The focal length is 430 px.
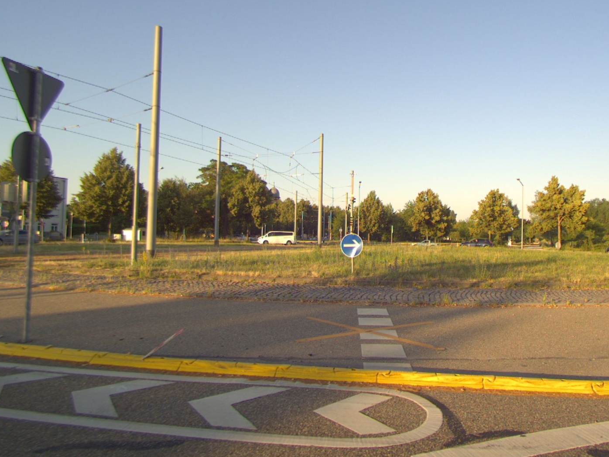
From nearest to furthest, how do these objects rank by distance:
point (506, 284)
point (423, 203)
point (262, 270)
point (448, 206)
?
point (506, 284) → point (262, 270) → point (423, 203) → point (448, 206)

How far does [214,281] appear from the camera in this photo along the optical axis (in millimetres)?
9913

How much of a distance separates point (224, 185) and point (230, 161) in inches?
206

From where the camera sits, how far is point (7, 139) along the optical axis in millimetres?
5433

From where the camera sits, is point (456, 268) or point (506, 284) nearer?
point (506, 284)

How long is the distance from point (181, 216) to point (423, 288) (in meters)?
60.8

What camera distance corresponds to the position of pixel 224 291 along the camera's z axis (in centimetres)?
873

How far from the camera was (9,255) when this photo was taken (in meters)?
18.2

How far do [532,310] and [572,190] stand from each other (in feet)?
194

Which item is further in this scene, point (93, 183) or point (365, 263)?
point (93, 183)

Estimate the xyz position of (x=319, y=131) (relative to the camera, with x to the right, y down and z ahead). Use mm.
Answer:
(1264, -7238, 33325)

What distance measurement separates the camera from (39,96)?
18.9 feet

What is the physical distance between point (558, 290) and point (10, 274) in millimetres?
12839

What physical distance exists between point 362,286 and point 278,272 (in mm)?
2499

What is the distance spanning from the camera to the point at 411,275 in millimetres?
10298

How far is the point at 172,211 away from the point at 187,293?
6073cm

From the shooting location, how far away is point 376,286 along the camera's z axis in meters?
9.21

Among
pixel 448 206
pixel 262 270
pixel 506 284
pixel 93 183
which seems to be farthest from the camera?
pixel 448 206

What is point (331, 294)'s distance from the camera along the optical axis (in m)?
8.34

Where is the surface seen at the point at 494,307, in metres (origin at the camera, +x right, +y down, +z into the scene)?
(3.41, 1.36, 7.44)

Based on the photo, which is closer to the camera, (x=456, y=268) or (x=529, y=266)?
(x=456, y=268)

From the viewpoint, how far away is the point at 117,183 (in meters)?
58.6

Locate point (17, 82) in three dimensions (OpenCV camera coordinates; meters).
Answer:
(-3.38, -1.67, 5.46)
